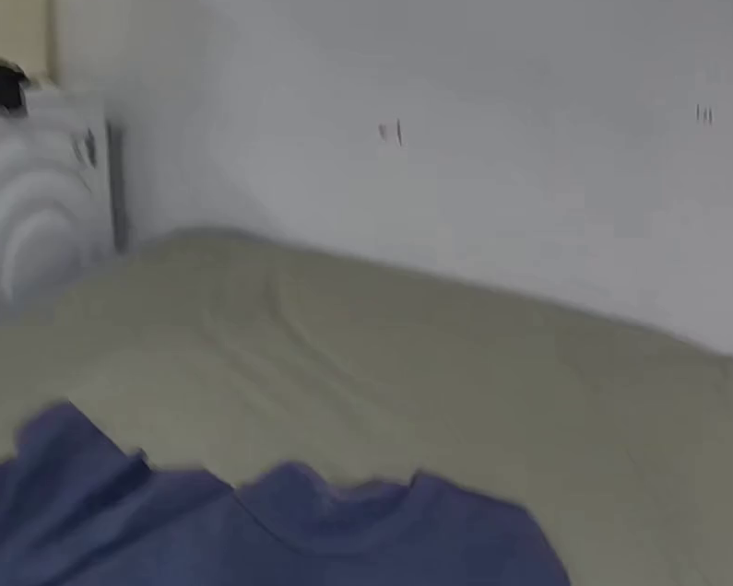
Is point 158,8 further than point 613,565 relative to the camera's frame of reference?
Yes

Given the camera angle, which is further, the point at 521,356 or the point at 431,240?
the point at 431,240

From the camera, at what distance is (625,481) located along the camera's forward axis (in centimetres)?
44.6

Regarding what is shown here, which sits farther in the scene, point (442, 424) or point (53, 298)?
point (53, 298)

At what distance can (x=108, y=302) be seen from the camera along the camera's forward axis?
65.6cm

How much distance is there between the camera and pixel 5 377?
0.45 metres

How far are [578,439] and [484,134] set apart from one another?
2.325 feet

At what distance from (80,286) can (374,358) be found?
45.3 cm

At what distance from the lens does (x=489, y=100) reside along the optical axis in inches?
40.37

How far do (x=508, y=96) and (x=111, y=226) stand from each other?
0.87 m

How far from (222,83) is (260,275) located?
53.9 centimetres

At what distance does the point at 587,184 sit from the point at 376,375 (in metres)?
0.73

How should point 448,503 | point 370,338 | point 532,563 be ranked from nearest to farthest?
point 532,563 → point 448,503 → point 370,338

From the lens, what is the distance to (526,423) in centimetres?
50.8

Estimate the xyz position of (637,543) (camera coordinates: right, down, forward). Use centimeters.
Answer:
(23.3, 17.7, 36.6)

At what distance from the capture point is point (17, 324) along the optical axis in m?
0.57

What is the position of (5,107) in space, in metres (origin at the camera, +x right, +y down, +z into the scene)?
(-0.542, -0.346, 0.694)

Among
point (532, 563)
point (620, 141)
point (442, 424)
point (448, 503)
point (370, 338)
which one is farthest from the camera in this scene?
point (620, 141)

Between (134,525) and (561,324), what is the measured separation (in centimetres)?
71.9

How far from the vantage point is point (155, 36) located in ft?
3.53

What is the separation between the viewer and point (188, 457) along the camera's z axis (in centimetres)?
37.6

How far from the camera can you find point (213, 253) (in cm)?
91.3

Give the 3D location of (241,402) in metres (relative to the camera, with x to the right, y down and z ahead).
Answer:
(-0.114, 0.099, 0.462)
